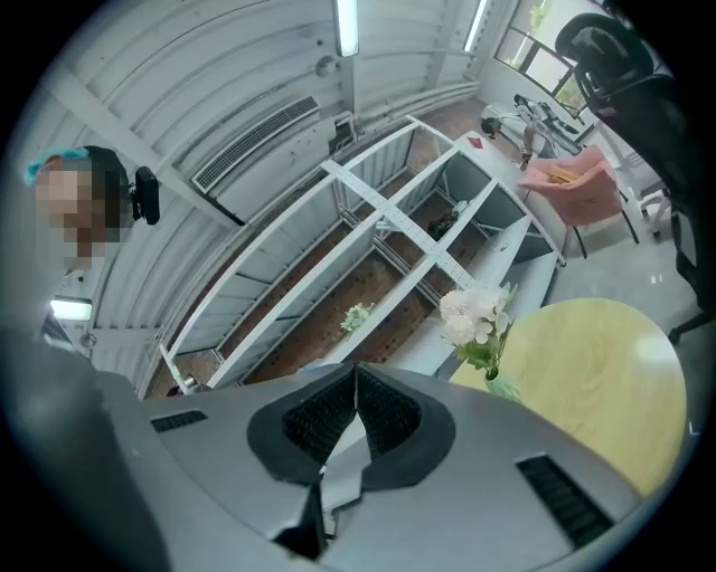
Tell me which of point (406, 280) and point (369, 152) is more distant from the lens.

point (369, 152)

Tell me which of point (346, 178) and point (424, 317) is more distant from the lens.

point (424, 317)

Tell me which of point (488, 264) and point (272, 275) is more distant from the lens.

point (272, 275)

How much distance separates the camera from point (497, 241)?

125.9 centimeters

